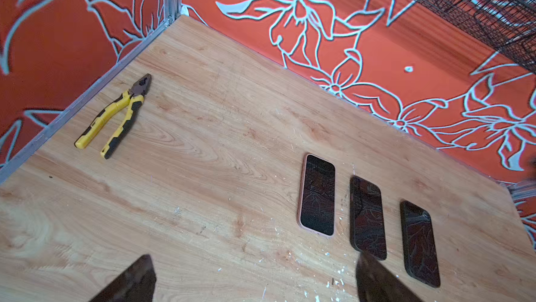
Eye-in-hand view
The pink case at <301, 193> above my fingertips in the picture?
yes
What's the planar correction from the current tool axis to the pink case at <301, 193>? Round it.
10 cm to the right / 17 cm down
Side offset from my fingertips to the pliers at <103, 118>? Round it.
24 cm to the left
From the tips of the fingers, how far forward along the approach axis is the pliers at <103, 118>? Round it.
26 cm
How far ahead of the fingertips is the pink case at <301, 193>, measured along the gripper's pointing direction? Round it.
26 cm
